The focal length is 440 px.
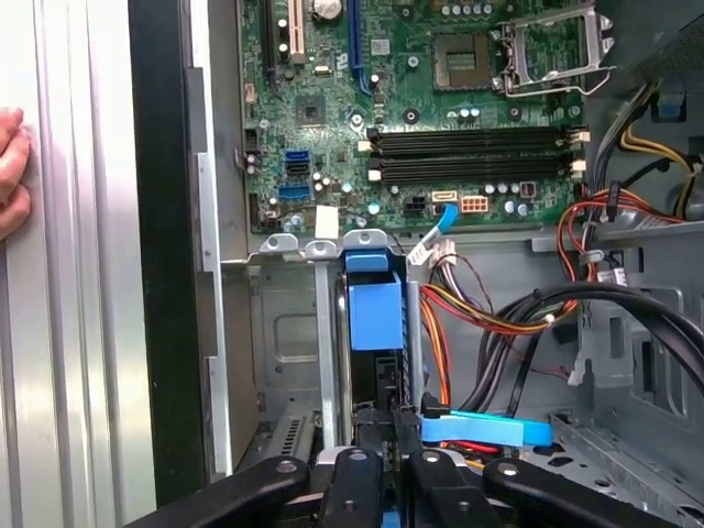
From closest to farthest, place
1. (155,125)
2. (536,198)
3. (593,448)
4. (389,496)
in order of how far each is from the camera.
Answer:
1. (389,496)
2. (155,125)
3. (593,448)
4. (536,198)

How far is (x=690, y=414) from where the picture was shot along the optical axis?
22.8 cm

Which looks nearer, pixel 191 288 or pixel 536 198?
pixel 191 288

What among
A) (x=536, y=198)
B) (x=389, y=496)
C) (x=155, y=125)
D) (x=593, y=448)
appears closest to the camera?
(x=389, y=496)

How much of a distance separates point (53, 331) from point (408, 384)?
0.294 metres

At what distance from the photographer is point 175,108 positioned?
0.513 feet

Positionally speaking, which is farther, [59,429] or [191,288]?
[59,429]

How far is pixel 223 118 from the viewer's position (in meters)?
0.264

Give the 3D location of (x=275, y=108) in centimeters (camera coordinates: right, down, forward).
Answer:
(-5.5, -11.6, 31.4)

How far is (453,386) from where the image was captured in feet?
1.074

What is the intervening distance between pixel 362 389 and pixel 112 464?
10.39 inches

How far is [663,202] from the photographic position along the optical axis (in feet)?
1.067

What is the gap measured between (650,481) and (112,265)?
0.375 meters

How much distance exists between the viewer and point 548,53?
1.027 ft

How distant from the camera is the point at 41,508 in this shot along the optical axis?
0.332 meters

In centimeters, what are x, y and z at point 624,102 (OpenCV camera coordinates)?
(20.4, -12.5, 32.3)

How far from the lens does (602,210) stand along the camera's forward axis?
11.78 inches

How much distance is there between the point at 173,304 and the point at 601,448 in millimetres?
276

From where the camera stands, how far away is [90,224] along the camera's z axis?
0.331 m

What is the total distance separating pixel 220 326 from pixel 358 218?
168 mm

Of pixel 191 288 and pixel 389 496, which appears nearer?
pixel 389 496

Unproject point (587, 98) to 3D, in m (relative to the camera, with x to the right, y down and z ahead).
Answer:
(0.178, -0.129, 0.325)

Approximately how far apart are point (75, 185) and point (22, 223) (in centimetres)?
5.0
